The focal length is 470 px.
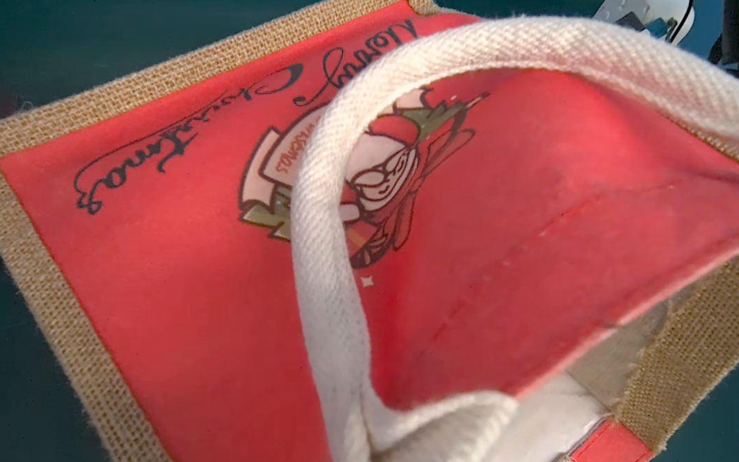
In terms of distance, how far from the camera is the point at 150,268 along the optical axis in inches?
5.74

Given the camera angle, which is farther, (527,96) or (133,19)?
(133,19)

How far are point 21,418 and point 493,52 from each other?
0.308m

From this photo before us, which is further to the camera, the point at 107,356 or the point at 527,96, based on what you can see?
the point at 107,356

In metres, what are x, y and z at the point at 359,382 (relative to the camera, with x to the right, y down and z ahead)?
(-0.002, 0.026, 0.082)

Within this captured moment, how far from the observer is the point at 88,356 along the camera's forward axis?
5.08 inches

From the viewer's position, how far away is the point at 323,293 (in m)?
0.091

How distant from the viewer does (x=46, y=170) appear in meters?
0.167

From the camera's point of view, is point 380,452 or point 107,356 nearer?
point 380,452

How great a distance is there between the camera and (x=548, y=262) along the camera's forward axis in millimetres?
83

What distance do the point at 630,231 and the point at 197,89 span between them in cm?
16.7

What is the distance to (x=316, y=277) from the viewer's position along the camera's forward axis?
9.3 cm

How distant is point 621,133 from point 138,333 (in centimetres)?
13.3

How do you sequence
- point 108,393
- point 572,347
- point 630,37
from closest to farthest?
point 572,347 → point 630,37 → point 108,393

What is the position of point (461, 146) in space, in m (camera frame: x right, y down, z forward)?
(0.021, -0.018, 0.111)

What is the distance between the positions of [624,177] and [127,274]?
138mm

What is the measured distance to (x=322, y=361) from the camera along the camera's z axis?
8.6 centimetres

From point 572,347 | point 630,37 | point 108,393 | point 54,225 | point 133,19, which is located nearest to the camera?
point 572,347

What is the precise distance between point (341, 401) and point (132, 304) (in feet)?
0.293

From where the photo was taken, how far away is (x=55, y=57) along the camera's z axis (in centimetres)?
37.7

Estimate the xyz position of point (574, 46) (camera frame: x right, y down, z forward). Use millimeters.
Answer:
(44, -37, 106)

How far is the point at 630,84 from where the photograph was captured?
0.103 meters

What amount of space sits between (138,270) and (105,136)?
0.060 metres
